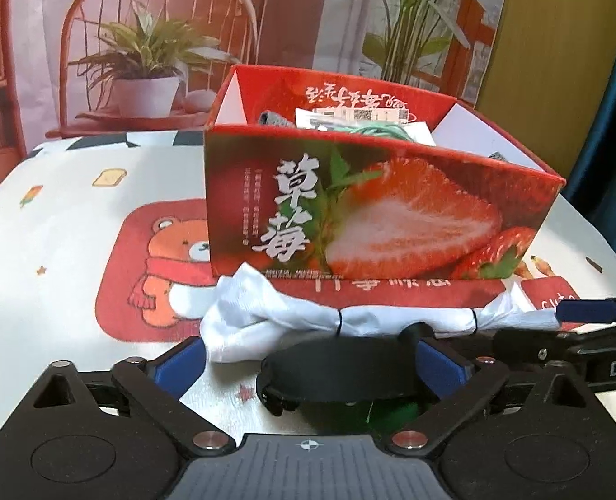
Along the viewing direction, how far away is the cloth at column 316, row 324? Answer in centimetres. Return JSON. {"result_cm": 22}
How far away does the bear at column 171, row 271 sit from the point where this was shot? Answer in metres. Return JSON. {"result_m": 0.27}
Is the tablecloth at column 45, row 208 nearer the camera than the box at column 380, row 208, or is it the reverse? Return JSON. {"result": "box"}
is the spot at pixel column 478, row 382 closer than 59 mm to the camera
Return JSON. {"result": false}
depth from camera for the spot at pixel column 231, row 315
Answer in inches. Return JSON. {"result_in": 8}
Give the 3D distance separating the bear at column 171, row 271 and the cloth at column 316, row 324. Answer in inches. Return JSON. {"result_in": 5}
